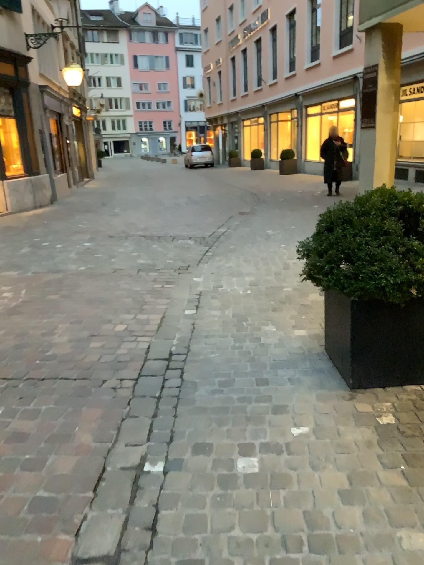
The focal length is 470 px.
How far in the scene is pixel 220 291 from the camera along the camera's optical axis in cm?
432

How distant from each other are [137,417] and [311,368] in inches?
41.5

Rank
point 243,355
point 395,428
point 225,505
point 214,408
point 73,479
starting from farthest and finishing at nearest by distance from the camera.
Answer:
point 243,355
point 214,408
point 395,428
point 73,479
point 225,505

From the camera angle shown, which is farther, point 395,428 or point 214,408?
point 214,408

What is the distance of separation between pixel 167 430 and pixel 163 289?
90.2 inches

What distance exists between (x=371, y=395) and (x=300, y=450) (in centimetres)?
61

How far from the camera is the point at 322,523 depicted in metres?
1.64

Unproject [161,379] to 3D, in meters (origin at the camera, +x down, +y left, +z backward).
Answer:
(0.61, 0.29, -2.76)

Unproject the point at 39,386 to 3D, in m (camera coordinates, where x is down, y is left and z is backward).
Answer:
(0.63, 0.98, -2.69)

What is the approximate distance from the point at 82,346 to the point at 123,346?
29 centimetres

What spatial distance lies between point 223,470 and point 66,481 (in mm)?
640

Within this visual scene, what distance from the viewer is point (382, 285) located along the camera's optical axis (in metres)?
2.21

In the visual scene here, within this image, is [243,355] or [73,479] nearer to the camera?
[73,479]

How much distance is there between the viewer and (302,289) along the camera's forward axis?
13.8ft

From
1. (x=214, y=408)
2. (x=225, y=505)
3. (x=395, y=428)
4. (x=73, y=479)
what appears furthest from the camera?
(x=214, y=408)

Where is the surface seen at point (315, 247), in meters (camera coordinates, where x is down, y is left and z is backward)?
(-0.16, -0.56, -2.51)

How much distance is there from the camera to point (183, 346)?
3207mm

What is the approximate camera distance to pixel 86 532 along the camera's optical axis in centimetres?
167

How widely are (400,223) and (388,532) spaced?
4.49 feet

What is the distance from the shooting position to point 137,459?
6.74 ft

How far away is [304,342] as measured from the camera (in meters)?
3.15

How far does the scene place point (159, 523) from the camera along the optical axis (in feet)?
5.58

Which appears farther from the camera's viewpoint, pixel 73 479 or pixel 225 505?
pixel 73 479
